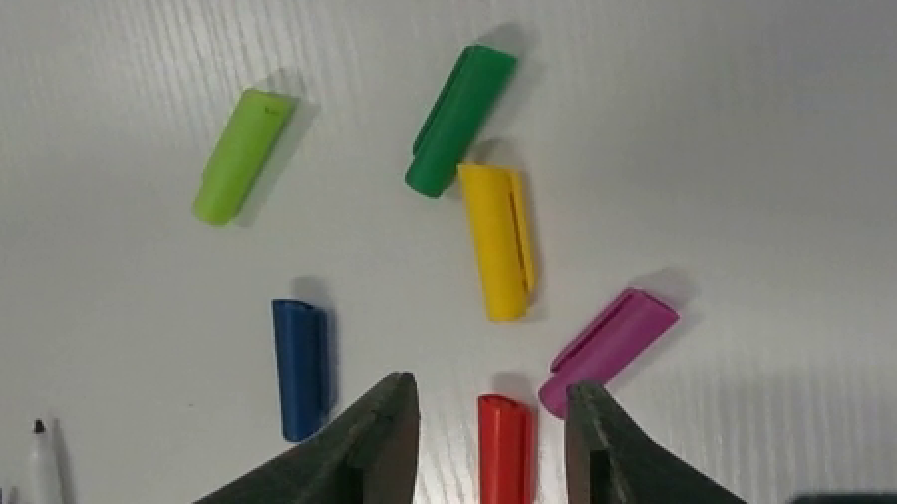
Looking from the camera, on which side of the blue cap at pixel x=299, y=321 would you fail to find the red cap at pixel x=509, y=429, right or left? Left.
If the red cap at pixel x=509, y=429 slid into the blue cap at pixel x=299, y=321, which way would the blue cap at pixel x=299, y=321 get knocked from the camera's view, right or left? Left.
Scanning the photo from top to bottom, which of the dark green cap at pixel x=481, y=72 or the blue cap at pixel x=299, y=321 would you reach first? The dark green cap.
